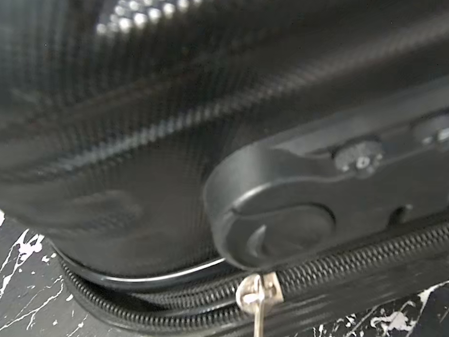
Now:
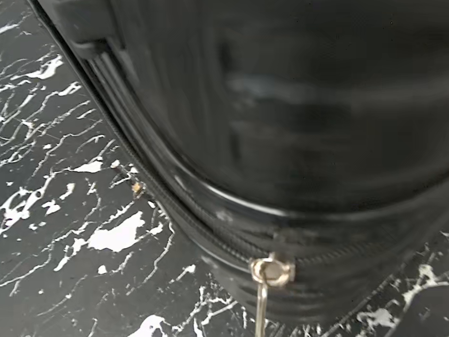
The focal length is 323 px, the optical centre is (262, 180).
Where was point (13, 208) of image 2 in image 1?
[26, 242]
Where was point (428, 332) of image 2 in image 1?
[448, 334]
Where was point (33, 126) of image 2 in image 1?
hidden
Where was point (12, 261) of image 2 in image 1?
[27, 294]
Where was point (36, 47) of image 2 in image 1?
hidden
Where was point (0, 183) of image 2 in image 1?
[14, 219]
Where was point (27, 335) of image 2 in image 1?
out of view
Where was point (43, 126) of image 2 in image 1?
hidden
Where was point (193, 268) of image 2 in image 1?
hidden
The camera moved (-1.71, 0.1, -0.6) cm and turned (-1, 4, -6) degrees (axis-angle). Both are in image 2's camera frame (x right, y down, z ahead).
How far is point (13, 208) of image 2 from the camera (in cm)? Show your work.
Same point in image 1: (26, 242)
Lens distortion: small
With the camera's turn undone = (26, 242) rotated by (1, -4, 6) degrees = (-15, 212)
Parallax in x = -15 - 13 = -28 px
Pixels from centre = -15 - 262 = -277 px
Depth = (focal length * move right - pixels from centre * move ahead) / parallax = (323 * (-1.71) - (-277) * (-0.6)) / (-28) = (-552.33 - 166.2) / (-28) = -718.53 / (-28) = 25.7 cm
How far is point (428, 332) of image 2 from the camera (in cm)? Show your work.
Same point in image 1: (448, 334)
Lens distortion: small, but non-square pixels can throw off triangulation
Depth by eye: about 19.1 cm
